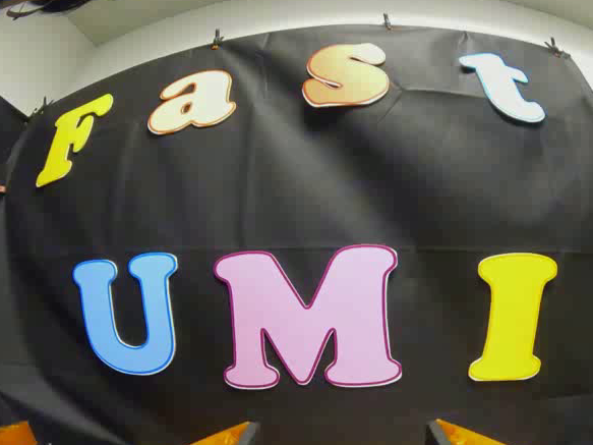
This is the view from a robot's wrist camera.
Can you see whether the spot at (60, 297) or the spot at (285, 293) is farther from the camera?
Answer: the spot at (60, 297)
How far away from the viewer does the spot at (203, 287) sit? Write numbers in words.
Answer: sixty-six centimetres
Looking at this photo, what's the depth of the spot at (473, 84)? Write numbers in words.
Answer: sixty-five centimetres
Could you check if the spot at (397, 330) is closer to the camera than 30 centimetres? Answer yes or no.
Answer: no
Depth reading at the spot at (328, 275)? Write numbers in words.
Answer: sixty centimetres
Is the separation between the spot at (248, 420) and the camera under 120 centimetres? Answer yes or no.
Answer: yes
